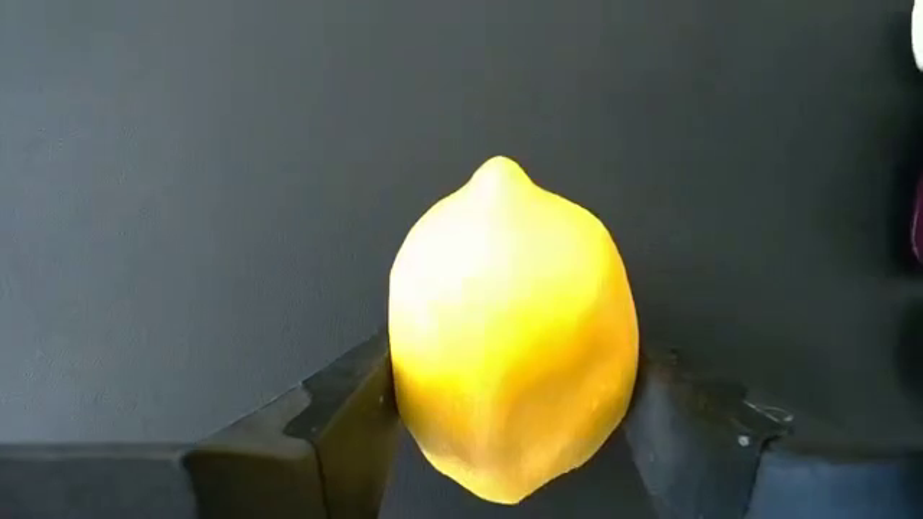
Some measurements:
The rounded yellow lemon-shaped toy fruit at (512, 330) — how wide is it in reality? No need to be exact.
2 inches.
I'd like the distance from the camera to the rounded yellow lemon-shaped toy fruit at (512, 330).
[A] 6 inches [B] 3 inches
[B] 3 inches
